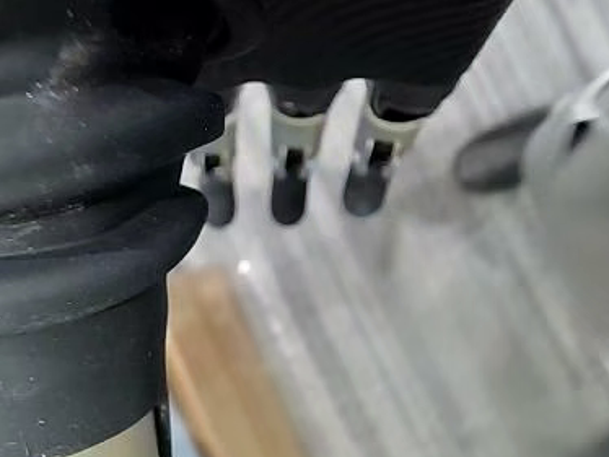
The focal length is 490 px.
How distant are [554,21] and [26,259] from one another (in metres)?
0.63

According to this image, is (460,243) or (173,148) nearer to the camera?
(173,148)

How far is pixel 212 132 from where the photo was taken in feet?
0.24

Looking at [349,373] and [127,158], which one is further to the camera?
[349,373]

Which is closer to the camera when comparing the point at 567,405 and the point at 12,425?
the point at 12,425

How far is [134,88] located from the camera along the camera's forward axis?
61 mm

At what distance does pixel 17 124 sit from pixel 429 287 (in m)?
0.57

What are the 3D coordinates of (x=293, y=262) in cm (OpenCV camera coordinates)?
(-1.4, 4.2, 60.6)

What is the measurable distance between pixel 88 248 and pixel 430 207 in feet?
1.80

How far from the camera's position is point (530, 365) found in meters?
0.57

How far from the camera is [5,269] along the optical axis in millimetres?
57

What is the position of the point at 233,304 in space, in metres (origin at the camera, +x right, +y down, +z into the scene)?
(-0.091, 0.098, 0.621)

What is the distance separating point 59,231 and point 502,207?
57.0cm

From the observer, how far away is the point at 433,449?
59.1 centimetres

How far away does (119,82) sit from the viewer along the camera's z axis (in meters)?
0.06

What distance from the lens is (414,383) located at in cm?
59.2

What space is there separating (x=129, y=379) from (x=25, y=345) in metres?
0.02

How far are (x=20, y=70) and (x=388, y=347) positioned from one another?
0.58m

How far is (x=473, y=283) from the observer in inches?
22.85

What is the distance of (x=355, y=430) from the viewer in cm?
60.4

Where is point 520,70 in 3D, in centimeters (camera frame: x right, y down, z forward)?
(21.9, -16.1, 57.7)
